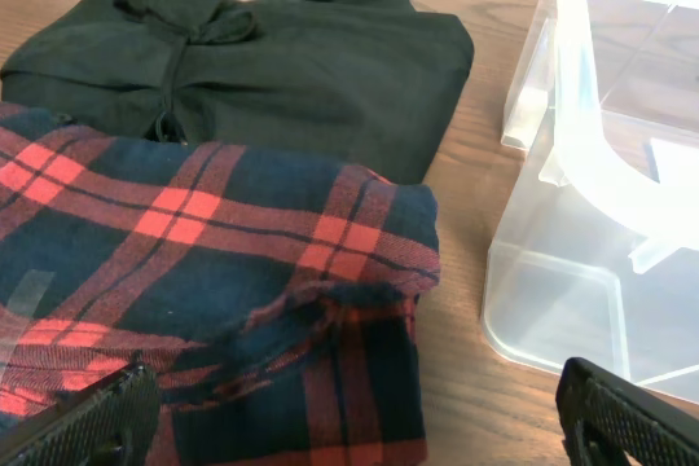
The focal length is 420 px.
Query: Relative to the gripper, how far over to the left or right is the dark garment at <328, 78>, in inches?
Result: In the left-right direction, the dark garment at <328, 78> is displaced from the claw by 0.5 in left.
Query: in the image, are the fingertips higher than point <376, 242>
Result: No.
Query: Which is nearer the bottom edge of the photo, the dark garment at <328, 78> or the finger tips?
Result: The finger tips are nearer the bottom of the photo than the dark garment at <328, 78>.
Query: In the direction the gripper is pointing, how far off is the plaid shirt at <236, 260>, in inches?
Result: The fingertips would come level with the plaid shirt at <236, 260> after a forward move of 3.5 in.
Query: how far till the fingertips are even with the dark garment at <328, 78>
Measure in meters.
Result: The fingertips would come level with the dark garment at <328, 78> after a forward move of 0.203 m.
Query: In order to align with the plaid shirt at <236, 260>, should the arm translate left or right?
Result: Measured against the claw, the plaid shirt at <236, 260> lies left.
